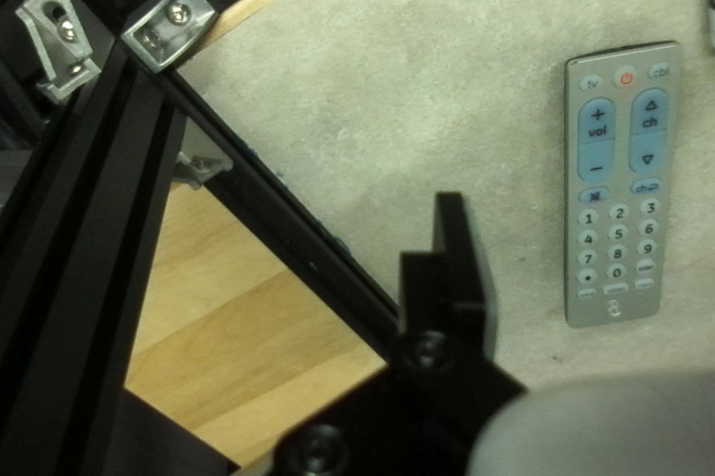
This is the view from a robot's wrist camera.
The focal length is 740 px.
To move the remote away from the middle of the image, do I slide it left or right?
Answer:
Right.
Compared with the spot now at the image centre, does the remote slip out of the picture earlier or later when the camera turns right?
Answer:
Later.
